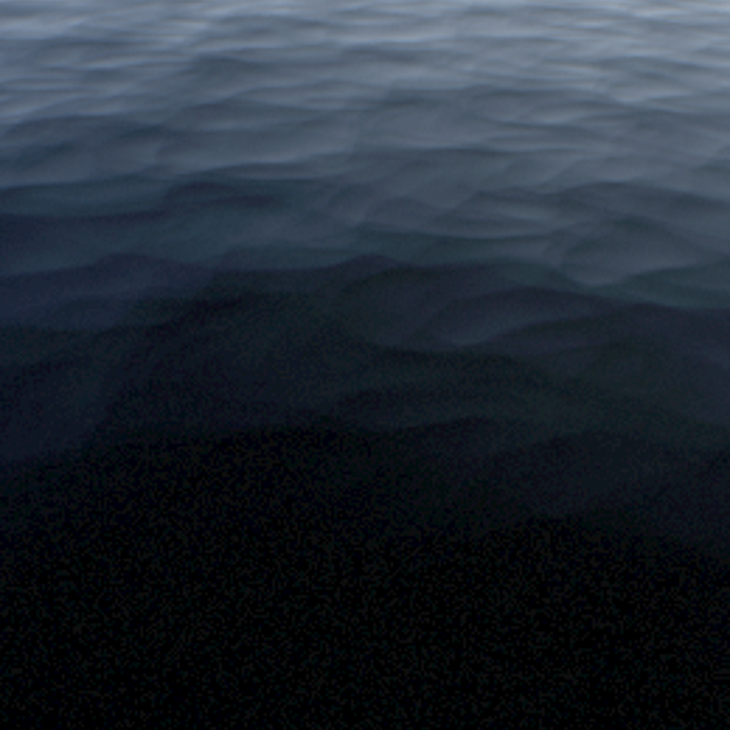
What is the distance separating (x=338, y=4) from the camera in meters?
59.2

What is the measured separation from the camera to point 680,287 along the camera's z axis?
2635 cm

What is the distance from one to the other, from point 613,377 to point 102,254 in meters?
14.9

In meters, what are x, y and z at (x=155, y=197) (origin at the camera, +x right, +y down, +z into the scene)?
(-6.47, -4.96, 31.50)

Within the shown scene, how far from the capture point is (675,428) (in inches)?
784

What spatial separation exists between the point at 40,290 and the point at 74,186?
7.56 m

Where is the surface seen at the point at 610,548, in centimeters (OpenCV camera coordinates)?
(463, 343, 1625)

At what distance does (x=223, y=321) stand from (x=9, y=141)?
15.9 metres

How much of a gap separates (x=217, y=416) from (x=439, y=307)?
7.55m

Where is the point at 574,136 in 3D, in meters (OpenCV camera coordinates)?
(8.65, -8.96, 38.60)

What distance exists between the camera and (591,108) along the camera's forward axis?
138 ft

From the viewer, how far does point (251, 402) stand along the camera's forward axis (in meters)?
20.8

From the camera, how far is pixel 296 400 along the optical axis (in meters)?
20.9

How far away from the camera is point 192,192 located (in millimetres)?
32002

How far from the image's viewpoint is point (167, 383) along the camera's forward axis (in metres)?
21.5

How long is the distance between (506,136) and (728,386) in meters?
19.4

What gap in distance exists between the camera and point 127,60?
4614 cm

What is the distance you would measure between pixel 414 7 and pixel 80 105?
2665 cm
